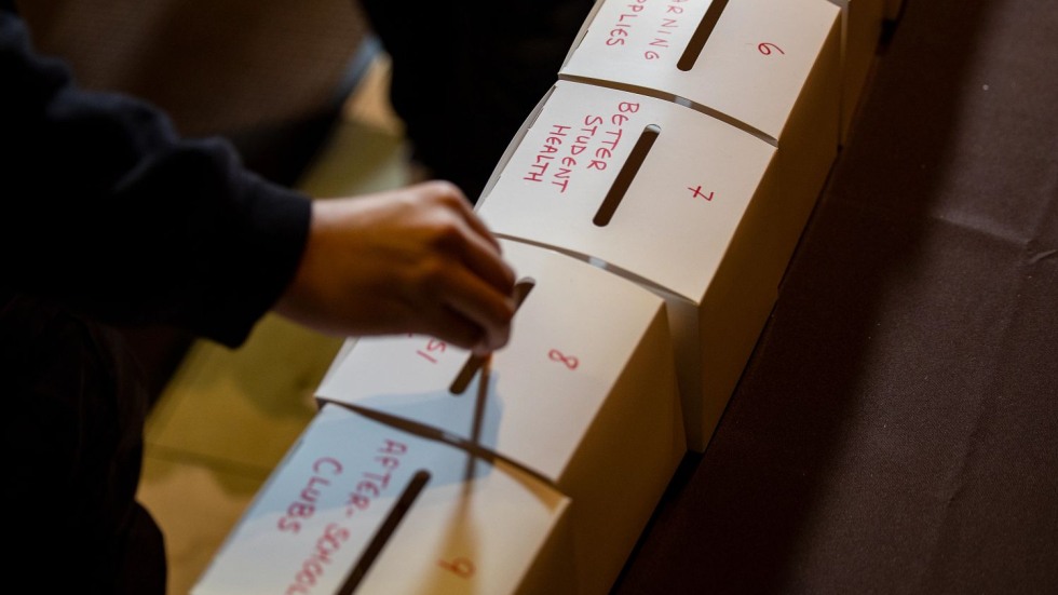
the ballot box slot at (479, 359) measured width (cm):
1
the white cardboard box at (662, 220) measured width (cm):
13
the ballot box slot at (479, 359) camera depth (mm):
983
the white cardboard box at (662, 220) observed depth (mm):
1021
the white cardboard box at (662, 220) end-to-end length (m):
0.21
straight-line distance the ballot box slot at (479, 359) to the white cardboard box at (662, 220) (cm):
15
